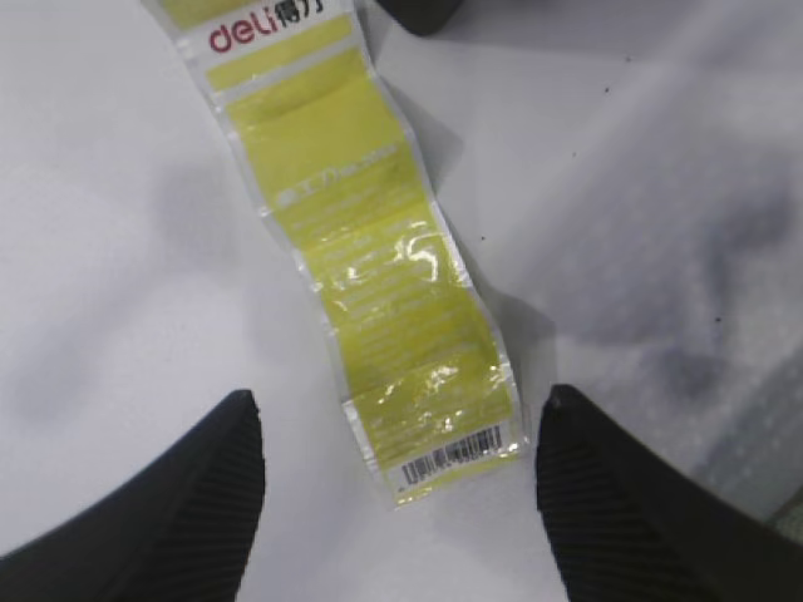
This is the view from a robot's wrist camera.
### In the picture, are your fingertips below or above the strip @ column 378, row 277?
below

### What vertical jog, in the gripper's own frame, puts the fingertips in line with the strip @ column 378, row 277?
0.4 inches up

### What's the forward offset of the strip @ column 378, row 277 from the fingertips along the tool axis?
1.4 inches

